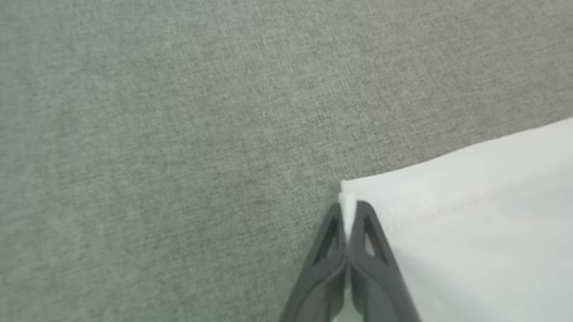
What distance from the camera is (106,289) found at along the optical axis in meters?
0.099

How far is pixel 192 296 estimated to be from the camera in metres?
0.096

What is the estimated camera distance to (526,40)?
13.0 centimetres

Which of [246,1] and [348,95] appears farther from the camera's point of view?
[246,1]

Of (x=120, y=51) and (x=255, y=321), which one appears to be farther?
(x=120, y=51)

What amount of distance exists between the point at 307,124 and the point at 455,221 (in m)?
0.057

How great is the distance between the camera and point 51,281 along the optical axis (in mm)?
101

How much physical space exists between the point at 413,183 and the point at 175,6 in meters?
0.111

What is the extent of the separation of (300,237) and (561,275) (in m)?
0.079

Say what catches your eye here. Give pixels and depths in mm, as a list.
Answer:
- white sleeve (562,251): 89 mm

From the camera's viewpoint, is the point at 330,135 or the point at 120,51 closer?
the point at 330,135

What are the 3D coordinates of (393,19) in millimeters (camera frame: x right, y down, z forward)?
(42, -56, 136)

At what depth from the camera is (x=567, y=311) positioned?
81 mm

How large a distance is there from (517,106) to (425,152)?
42 millimetres

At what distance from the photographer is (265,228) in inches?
4.03

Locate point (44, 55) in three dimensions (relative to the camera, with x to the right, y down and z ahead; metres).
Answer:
(-0.083, -0.036, 0.137)

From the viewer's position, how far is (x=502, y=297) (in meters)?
0.085

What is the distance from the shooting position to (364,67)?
126 mm
